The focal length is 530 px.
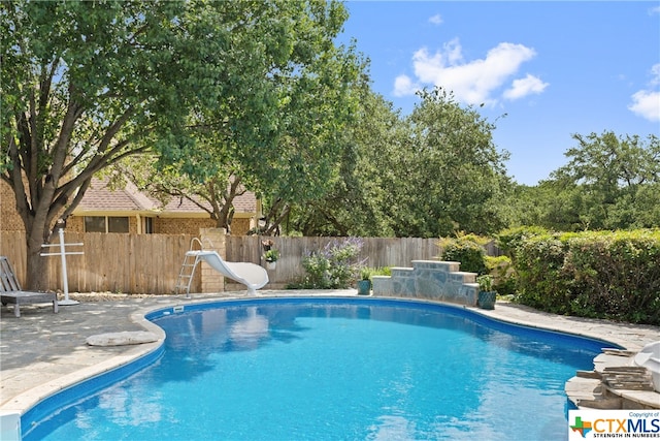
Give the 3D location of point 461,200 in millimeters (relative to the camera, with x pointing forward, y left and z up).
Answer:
(20438, -5101, 760)

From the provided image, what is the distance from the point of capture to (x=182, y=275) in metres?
13.1

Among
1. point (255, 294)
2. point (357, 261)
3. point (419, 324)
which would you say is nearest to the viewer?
point (419, 324)

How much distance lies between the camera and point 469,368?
711cm

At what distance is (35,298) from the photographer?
9219 mm

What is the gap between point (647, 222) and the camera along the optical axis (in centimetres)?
2478

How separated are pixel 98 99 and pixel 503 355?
854 centimetres

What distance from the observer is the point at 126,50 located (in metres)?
9.16

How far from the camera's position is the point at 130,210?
20219 mm

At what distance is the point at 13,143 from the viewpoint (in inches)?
423

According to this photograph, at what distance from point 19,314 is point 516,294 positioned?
10.1 m

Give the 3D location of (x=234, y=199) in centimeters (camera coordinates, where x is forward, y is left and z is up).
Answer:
(2256, 409, 88)

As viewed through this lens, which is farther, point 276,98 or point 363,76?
point 363,76

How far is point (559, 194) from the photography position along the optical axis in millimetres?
28984

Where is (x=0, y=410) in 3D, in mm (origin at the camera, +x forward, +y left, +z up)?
(4473, 2798, -1611)

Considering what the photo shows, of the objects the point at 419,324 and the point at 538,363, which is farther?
the point at 419,324

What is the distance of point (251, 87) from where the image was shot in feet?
31.1

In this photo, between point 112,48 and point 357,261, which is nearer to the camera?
point 112,48

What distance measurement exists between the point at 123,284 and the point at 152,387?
26.2ft

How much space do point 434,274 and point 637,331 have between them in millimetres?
4747

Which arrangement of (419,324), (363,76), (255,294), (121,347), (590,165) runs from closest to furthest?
(121,347), (419,324), (255,294), (363,76), (590,165)

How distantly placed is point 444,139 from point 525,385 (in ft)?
52.0

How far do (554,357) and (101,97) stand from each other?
8941 millimetres
